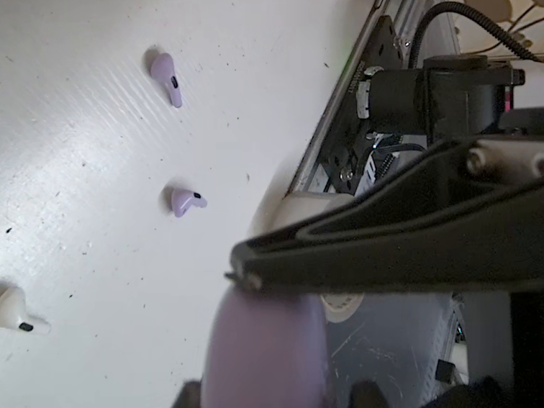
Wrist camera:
Please determine whether the spot at pixel x=459, y=74 is closer to the camera than the spot at pixel x=152, y=23. True or false? Answer: False.
Please determine whether the spot at pixel x=137, y=21 is closer to the camera than the spot at pixel x=378, y=2. True or false? Answer: True.
Please determine whether the spot at pixel x=194, y=49 is closer to the camera than the spot at pixel x=29, y=350. True or false? Answer: False.
